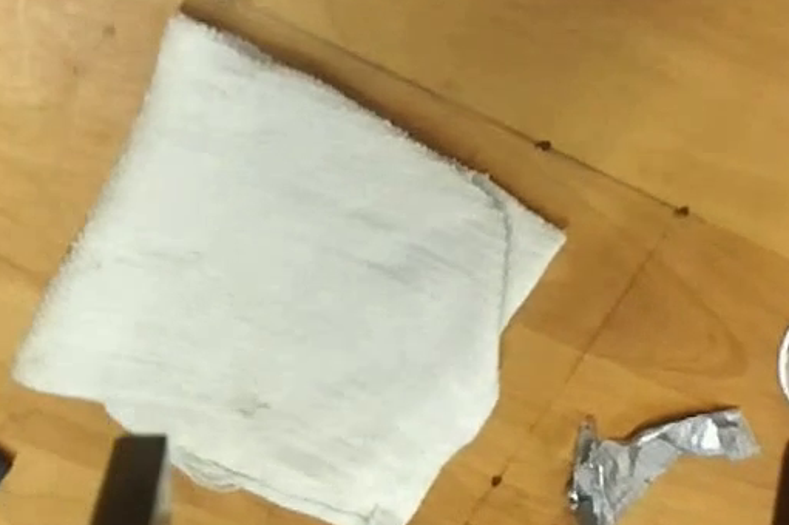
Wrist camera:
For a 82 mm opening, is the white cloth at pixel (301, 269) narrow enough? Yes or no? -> no
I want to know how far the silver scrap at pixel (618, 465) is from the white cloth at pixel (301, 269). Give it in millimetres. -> 184 mm
